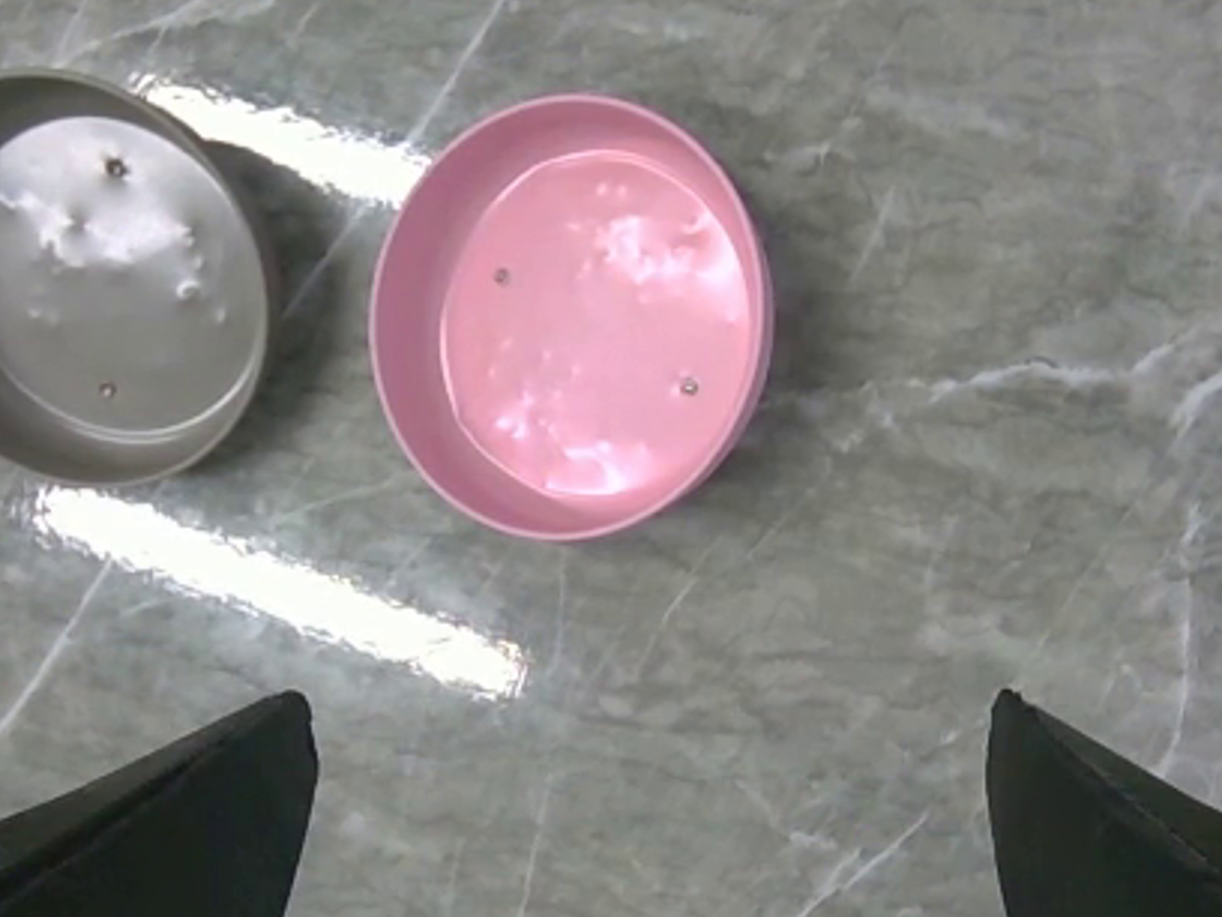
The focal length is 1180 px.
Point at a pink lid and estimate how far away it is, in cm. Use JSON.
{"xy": [573, 313], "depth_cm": 32.3}
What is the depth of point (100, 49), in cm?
34.5
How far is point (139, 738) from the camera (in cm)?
36.9
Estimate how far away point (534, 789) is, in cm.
35.0
